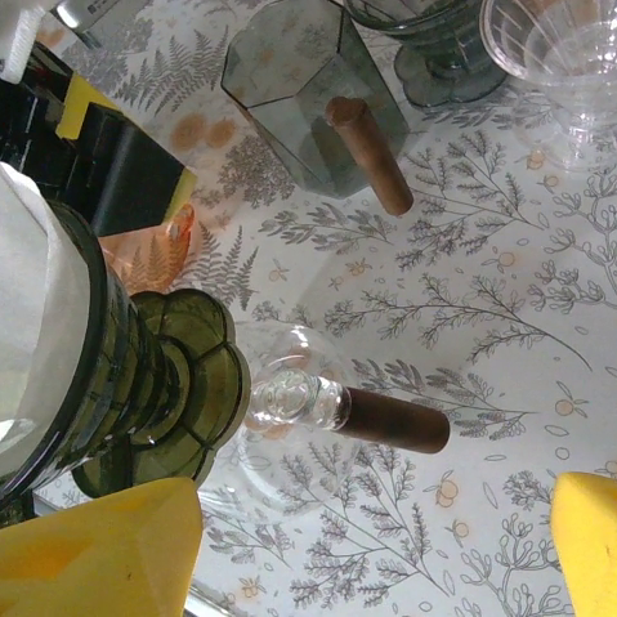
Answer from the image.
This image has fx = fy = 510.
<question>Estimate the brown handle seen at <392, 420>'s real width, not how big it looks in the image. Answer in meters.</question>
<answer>0.021 meters</answer>
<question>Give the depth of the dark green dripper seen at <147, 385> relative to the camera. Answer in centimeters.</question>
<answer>16.6 centimeters</answer>
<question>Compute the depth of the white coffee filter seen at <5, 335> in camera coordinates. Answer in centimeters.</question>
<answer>18.5 centimeters</answer>
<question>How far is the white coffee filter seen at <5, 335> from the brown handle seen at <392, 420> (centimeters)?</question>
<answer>15.4 centimeters</answer>
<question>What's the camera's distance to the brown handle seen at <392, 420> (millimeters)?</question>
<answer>218 millimeters</answer>
